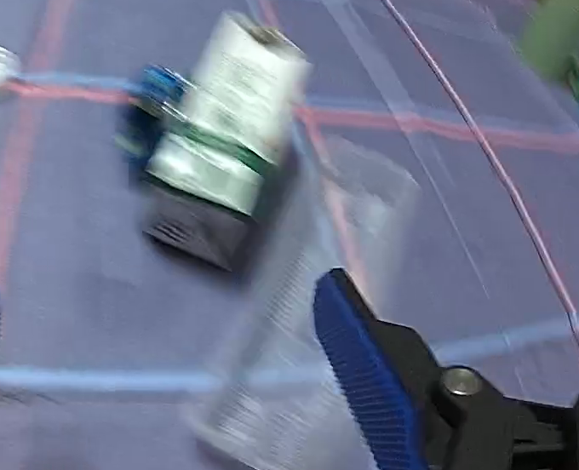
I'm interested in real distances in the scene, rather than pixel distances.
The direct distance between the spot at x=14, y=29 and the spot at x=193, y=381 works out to 23.9 cm.
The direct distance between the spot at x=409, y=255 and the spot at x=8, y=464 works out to 20.2 cm.
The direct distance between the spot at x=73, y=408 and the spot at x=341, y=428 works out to 9.9 cm.
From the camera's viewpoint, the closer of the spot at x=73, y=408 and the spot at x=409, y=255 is the spot at x=73, y=408.
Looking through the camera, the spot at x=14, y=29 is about 27.1 cm away.
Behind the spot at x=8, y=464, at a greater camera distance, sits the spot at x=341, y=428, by 5.3 cm.
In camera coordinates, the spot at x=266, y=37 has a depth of 23.4 cm.
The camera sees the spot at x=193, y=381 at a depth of 18.5 cm.
